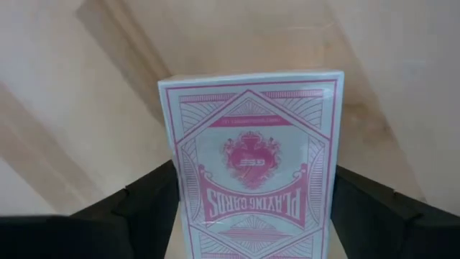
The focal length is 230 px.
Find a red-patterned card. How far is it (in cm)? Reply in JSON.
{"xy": [253, 123], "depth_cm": 8.8}
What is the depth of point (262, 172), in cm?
9.4
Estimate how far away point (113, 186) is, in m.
0.13
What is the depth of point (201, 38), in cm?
9.6
